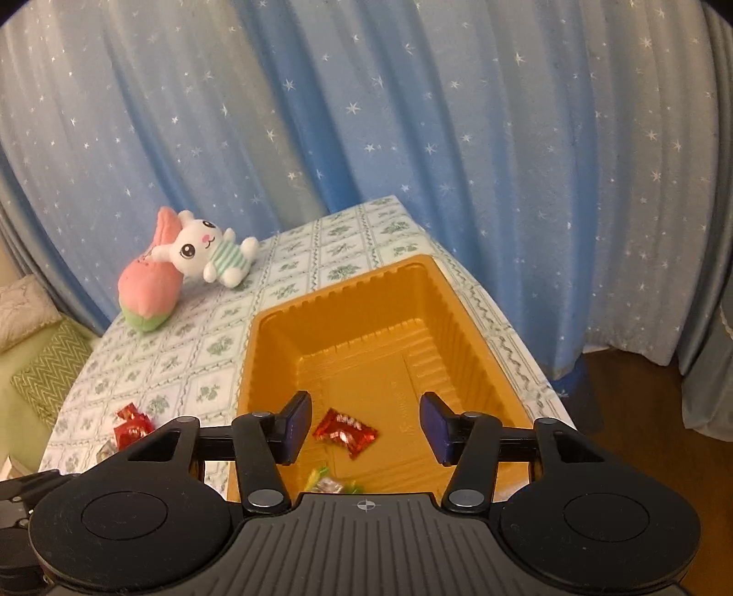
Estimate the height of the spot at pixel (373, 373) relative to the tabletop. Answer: It's 0.0 cm up.
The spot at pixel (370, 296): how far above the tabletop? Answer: Its height is 3.9 cm.
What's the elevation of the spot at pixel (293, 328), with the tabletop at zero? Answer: It's 3.5 cm up.
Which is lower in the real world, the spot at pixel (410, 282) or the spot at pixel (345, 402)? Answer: It's the spot at pixel (345, 402).
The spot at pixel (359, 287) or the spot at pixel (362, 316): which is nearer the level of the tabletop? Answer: The spot at pixel (362, 316) is lower.
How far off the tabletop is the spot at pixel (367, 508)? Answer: It's 19.0 cm up.
